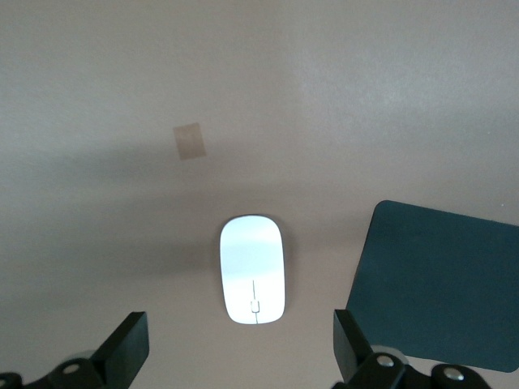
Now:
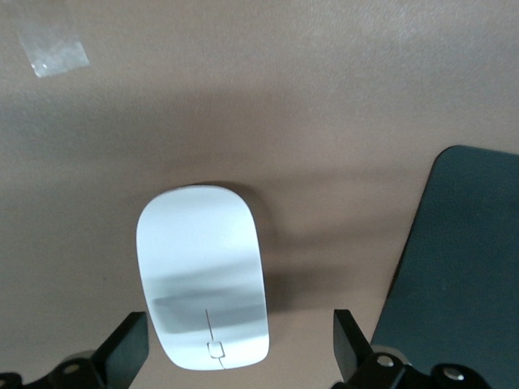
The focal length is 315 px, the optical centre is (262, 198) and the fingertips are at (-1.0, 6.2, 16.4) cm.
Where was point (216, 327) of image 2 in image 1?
[257, 291]
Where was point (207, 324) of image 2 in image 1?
[252, 289]
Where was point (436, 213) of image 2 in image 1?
[378, 236]
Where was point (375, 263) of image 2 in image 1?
[346, 263]
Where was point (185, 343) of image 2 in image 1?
[238, 300]
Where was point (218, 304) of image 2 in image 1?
[259, 279]
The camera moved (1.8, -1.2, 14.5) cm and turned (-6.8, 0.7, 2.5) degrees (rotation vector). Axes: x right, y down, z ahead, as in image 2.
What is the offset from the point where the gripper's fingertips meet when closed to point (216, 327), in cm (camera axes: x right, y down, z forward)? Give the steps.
Same point in image 1: (257, 291)
Lens distortion: small
Corrected for the turn = (257, 291) rotated by (6.8, -0.7, -2.5) degrees = (256, 252)
Shift in y = 252 − 327 = -75 px
Pixels from centre = 252 − 198 = 54 px
Depth = (focal length × move down − pixels from centre × move ahead) / shift = (315 × (-1.2) − 54 × 14.5) / (-75) = (-378 − 783) / (-75) = -1161 / (-75) = 15.5 cm
Right of the camera = (x − centre x) × depth / focal length = (216 − 262) × 15.5 / 315 = -2.3 cm
Down from the camera = (y − centre y) × depth / focal length = (327 − 198) × 15.5 / 315 = 6.3 cm
Offset = (right, down, depth) − fingertips = (-2.3, 6.3, 15.5) − (-1.0, 6.2, 16.4) = (-1.3, 0.1, -0.9) cm
Would closing now pinch that exact spot? yes
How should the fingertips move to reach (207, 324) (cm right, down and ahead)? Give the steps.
Same point in image 1: (252, 289)
Lens distortion: small
Corrected for the turn = (252, 289) rotated by (6.8, -0.7, -2.5) degrees = (252, 250)
Shift in y = 250 − 324 = -74 px
Pixels from centre = 250 − 198 = 52 px
Depth = (focal length × move down − pixels from centre × move ahead) / shift = (315 × (-1.2) − 52 × 14.5) / (-74) = (-378 − 754) / (-74) = -1132 / (-74) = 15.3 cm
Right of the camera = (x − centre x) × depth / focal length = (207 − 262) × 15.3 / 315 = -2.7 cm
Down from the camera = (y − centre y) × depth / focal length = (324 − 198) × 15.3 / 315 = 6.1 cm
Offset = (right, down, depth) − fingertips = (-2.7, 6.1, 15.3) − (-1.0, 6.2, 16.4) = (-1.7, -0.1, -1.1) cm
Would closing now pinch that exact spot? yes
